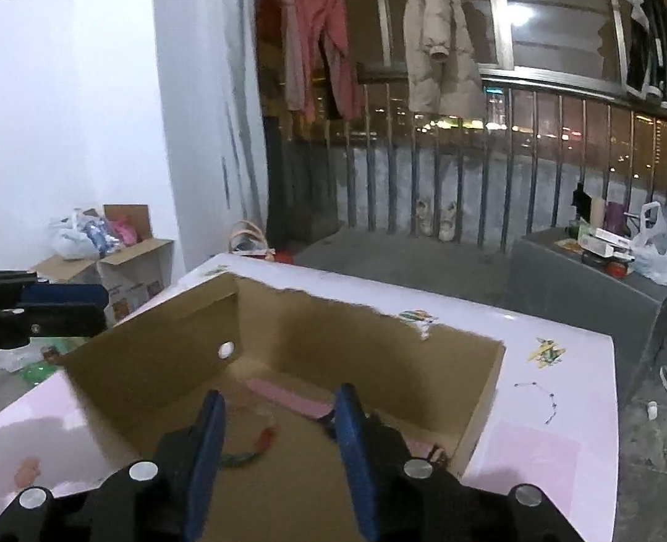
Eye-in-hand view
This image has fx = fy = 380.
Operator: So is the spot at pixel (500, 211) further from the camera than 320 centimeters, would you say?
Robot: no
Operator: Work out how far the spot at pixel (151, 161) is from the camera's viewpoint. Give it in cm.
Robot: 128.4 centimeters
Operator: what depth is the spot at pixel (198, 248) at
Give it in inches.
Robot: 57.4 inches
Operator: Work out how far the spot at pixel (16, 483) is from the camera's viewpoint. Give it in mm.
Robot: 233 millimeters
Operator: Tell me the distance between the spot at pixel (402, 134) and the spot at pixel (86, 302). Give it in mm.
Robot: 2319 millimeters
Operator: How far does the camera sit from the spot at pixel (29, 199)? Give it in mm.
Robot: 1193 millimeters
